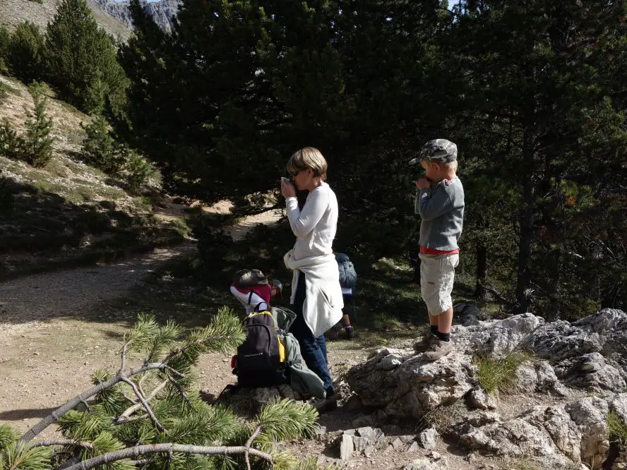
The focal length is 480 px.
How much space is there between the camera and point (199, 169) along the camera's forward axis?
27.4ft

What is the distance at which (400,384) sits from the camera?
3.68 metres

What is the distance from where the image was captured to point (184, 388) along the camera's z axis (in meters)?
2.79

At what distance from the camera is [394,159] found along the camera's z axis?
9778 millimetres

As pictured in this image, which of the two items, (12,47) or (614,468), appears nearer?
(614,468)

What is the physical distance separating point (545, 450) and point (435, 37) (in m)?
7.68

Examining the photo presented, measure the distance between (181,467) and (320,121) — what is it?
23.5ft

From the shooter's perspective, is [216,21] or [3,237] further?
[3,237]

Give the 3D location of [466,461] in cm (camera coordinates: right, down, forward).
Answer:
(100, 147, 312)

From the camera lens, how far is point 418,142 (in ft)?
30.9

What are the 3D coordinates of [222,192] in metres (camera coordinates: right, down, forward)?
(-1.73, -0.81, 9.21)

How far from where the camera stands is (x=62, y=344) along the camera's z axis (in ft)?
18.5

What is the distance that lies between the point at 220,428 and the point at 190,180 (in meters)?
8.09

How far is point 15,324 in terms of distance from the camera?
6424mm

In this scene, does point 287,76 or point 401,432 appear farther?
point 287,76

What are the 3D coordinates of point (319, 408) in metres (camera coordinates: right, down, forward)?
(0.05, 1.39, 3.87)

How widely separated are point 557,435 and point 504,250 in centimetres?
940

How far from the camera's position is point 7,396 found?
424 cm

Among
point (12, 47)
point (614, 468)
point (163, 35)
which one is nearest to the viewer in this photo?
point (614, 468)

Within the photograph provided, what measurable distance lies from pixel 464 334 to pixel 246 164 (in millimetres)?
4881

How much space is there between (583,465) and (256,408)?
2.33 m

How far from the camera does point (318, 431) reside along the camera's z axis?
351 centimetres

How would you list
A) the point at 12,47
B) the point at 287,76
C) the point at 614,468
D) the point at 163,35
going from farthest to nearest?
the point at 12,47 > the point at 163,35 > the point at 287,76 > the point at 614,468
